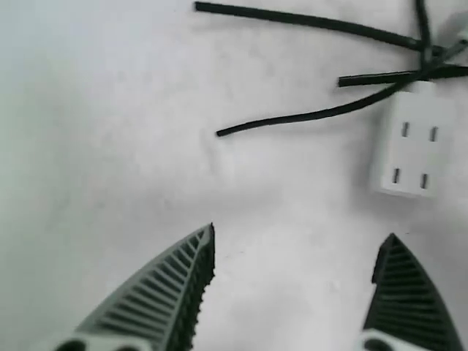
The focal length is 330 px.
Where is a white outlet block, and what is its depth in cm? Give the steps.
Location: (418, 121)
Edge pixels: (402, 195), (426, 82)
Size in pixels = sqrt((426 - 402)**2 + (195 - 82)**2) = 116 px
Physical size ~ 5.9 cm
Depth = focal length * physical size / size in pixels = 330 * 5.9 / 116 = 16.8 cm
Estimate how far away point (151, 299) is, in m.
0.09
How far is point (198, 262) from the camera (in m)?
0.10
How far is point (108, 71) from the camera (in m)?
0.20
